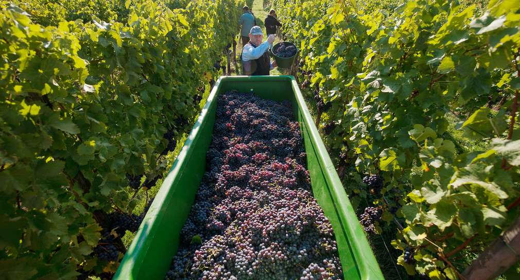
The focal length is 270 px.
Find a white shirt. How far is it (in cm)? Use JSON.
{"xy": [255, 52], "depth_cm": 466.2}
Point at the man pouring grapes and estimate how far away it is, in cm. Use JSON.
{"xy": [257, 54], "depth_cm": 466.2}
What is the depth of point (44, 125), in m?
1.340
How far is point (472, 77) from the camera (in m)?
1.440
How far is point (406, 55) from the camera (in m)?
1.966
